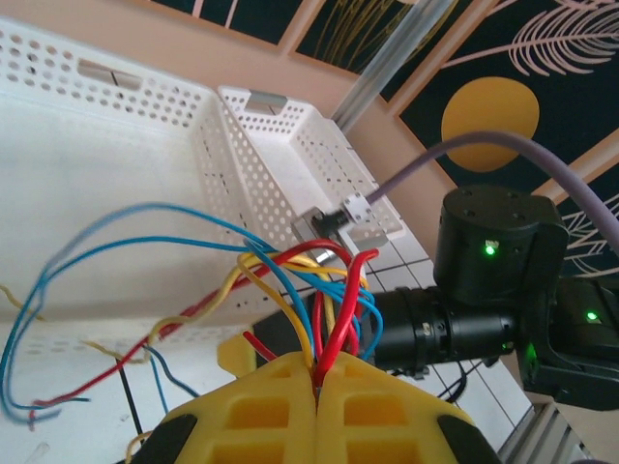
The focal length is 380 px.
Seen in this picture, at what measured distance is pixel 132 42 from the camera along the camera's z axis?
21.40 inches

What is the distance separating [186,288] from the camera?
1.328ft

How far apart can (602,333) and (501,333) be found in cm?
5.4

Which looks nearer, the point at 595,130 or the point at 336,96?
the point at 595,130

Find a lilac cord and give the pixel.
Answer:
[513, 145]

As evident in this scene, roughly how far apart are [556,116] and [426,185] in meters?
0.261

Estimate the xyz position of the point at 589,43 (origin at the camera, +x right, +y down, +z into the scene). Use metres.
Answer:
(0.452, -0.307, 0.608)

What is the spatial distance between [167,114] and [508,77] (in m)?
0.597

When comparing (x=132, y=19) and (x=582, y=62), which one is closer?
(x=132, y=19)

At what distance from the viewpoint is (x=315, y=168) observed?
2.263ft

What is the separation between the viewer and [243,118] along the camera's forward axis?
23.90 inches

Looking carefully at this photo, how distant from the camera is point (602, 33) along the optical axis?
597 mm

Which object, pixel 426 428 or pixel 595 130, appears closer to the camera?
pixel 426 428

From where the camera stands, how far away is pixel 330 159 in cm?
67.5

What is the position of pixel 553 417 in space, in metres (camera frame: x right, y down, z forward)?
(0.426, 0.317, 0.656)

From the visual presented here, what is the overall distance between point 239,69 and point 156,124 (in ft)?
0.754

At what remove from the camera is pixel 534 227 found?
0.694 ft

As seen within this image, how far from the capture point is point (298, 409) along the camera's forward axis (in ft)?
0.219
